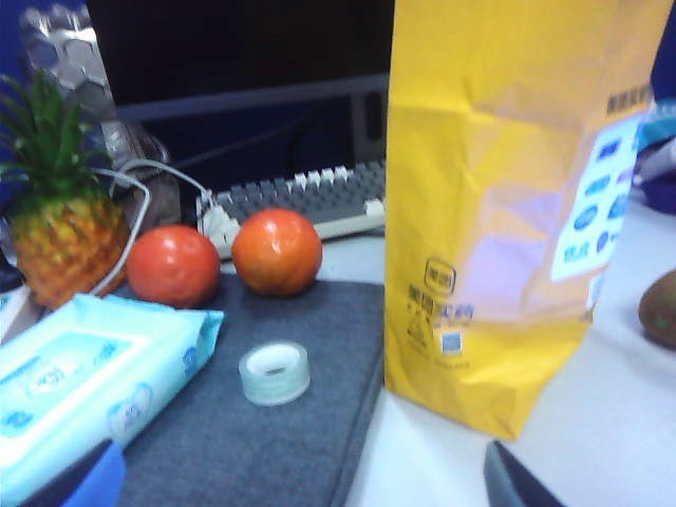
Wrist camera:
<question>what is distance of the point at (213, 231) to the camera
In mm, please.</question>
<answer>It's 556 mm away.</answer>
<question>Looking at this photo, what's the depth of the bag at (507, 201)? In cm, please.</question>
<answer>Roughly 22.9 cm.</answer>
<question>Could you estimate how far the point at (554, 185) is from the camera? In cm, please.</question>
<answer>The depth is 22.0 cm.</answer>
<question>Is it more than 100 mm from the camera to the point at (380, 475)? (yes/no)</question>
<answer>yes</answer>
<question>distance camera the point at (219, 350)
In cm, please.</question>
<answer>It's roughly 37.5 cm from the lens.</answer>
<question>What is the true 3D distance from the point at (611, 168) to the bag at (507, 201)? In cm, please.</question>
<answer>roughly 5.5 cm</answer>
